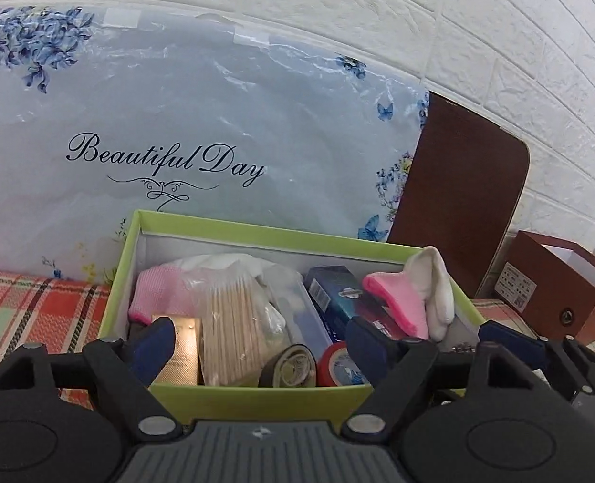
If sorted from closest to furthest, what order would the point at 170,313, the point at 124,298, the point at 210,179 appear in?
the point at 124,298
the point at 170,313
the point at 210,179

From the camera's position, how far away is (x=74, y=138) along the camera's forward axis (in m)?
0.242

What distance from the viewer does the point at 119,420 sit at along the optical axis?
6.1 centimetres

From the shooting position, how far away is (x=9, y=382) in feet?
0.208

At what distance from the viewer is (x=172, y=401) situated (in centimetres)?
14.5

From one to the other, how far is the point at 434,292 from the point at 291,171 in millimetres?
166

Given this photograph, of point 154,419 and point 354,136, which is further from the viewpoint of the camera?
point 354,136

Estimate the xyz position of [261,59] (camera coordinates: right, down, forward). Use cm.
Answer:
(-2.7, -14.9, 26.1)

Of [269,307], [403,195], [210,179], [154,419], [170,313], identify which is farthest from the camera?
[403,195]

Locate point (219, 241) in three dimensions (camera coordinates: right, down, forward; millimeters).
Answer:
(-64, 0, 285)

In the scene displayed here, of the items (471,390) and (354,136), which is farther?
(354,136)

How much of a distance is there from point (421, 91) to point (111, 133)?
11.48 inches

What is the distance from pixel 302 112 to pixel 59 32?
220mm

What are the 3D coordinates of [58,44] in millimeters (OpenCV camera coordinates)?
(-185, -158, 201)

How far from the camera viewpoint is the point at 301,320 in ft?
0.863

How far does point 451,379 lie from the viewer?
0.290ft

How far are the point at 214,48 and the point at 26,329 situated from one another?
27.5 cm

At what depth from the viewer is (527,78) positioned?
0.369 meters

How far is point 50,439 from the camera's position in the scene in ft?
0.147

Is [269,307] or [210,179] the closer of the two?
[269,307]

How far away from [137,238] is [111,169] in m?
0.075

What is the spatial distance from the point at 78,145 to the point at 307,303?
0.231m

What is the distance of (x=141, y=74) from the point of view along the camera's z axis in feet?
0.779
